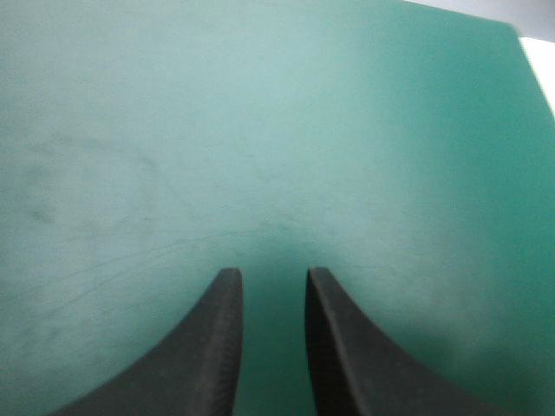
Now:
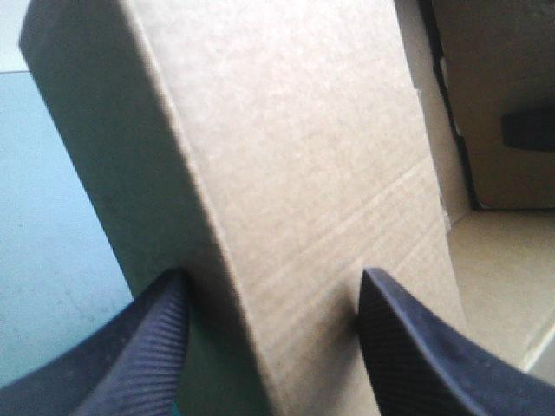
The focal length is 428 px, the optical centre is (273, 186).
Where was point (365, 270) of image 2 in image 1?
on the gripper
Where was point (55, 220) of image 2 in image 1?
[239, 98]
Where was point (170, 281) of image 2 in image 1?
on the gripper
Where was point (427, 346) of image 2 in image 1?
on the gripper
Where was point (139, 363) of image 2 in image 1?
on the gripper
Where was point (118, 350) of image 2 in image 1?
on the gripper
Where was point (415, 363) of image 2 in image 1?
on the gripper
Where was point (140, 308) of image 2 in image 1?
on the gripper
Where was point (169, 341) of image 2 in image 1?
on the gripper
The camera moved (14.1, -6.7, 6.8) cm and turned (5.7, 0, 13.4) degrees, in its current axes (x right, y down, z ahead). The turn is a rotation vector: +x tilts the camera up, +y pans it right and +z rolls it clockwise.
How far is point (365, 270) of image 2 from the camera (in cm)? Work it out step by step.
In image 1: it moves with the camera, so can't triangulate
Depth by eye ≈ 11.4 cm
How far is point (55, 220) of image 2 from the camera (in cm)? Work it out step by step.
In image 1: (239, 98)
Lens distortion: small
With the camera's turn undone = (239, 98) rotated by (-5.7, 0, -13.4) degrees = (225, 151)
Parallax in x = 225 − 55 = 170 px
Pixels from centre = 225 − 273 = -48 px
Depth = (focal length × move right − pixels from centre × move ahead) ÷ parallax = (428 × 14.1 − (-48) × 6.8) ÷ 170 = (6034.8 − (-326.4)) ÷ 170 = 6361.2 ÷ 170 = 37.4 cm
